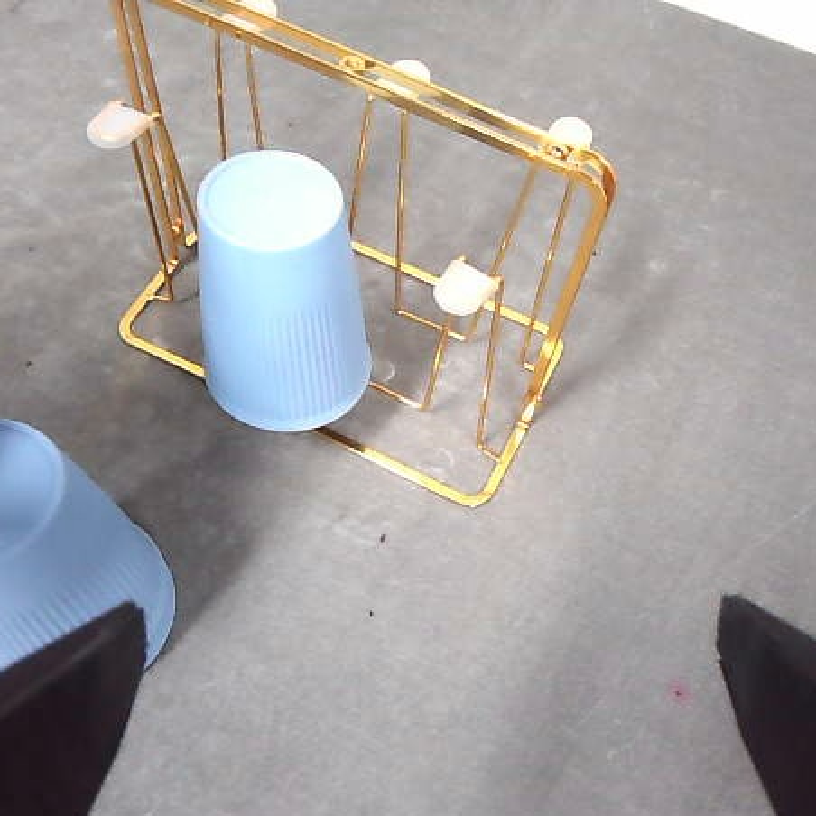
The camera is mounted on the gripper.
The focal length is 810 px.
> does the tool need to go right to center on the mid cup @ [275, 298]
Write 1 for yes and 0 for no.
0
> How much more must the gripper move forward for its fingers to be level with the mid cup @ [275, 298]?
8.5 in
